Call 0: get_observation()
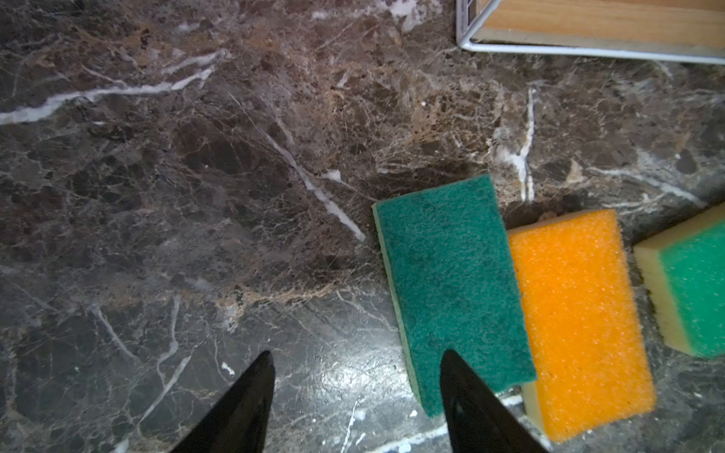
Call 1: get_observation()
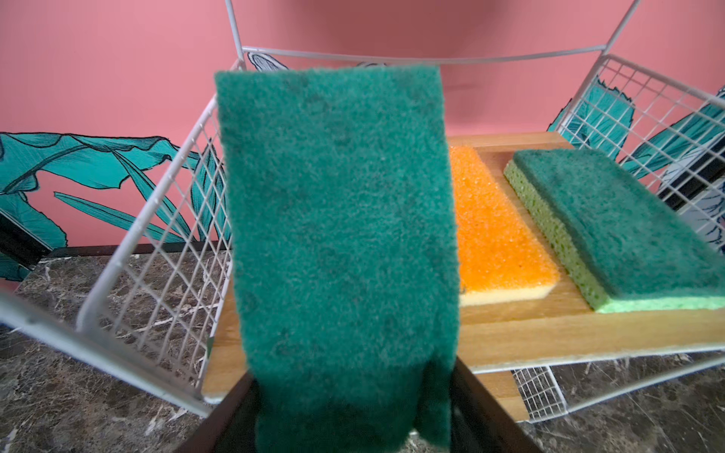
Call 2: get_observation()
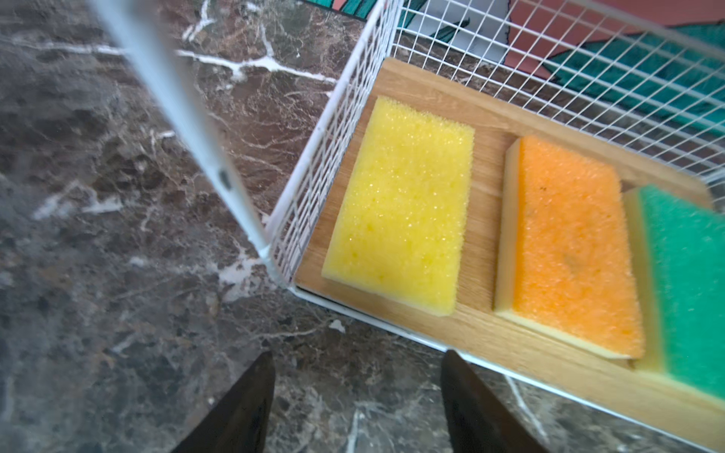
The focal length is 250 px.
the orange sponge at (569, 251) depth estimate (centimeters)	15.0
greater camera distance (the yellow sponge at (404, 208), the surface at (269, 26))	surface at (269, 26)
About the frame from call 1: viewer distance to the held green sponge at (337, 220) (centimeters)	7.5
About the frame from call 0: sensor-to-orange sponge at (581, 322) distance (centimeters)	15.0
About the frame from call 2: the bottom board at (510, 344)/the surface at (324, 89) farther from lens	surface at (324, 89)
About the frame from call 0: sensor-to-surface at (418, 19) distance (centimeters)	16.5
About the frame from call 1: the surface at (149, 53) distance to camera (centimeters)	28.9
